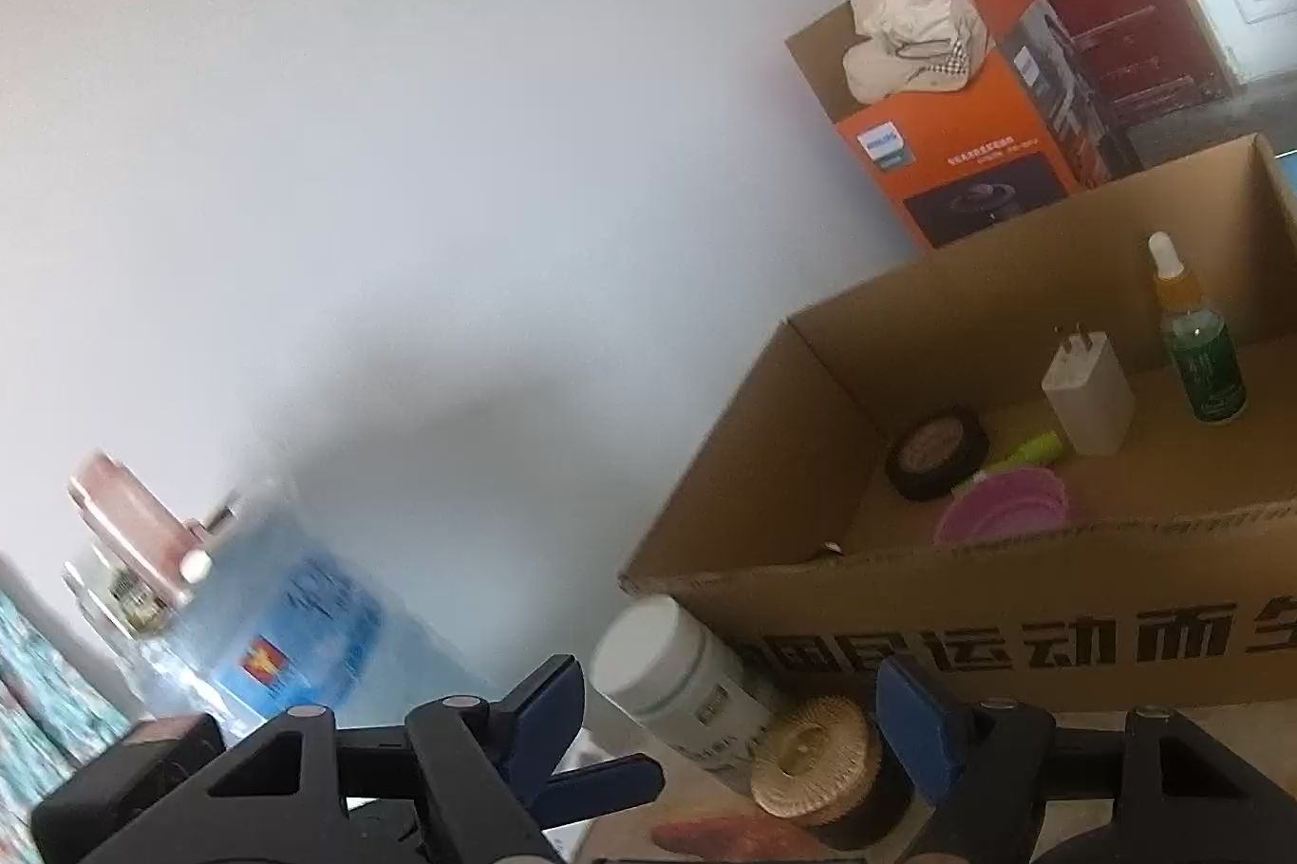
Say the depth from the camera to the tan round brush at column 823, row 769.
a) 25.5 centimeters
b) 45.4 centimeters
a)
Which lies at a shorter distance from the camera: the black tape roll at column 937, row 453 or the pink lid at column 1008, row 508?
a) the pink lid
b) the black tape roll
a)
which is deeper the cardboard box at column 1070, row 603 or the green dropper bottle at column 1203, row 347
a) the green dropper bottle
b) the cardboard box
a)
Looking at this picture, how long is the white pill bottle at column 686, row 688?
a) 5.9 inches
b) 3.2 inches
b)
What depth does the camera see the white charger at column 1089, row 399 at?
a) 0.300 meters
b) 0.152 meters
a)
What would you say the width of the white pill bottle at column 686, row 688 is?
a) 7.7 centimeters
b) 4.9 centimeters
b)
